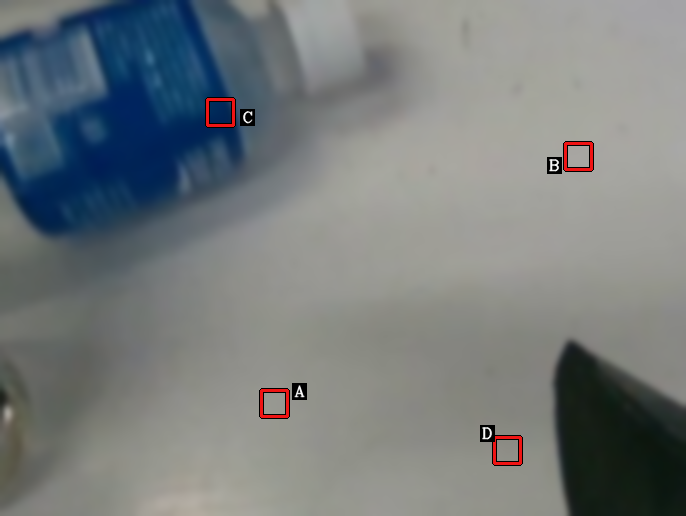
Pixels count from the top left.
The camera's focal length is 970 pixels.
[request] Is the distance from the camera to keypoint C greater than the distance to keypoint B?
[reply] No.
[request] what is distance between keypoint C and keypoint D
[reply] Around 13.1 centimetres.
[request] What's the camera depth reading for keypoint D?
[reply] It's roughly 28.9 centimetres from the lens.
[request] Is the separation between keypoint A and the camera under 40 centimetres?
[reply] Yes.
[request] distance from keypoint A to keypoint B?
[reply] Roughly 12.8 centimetres in a straight line.
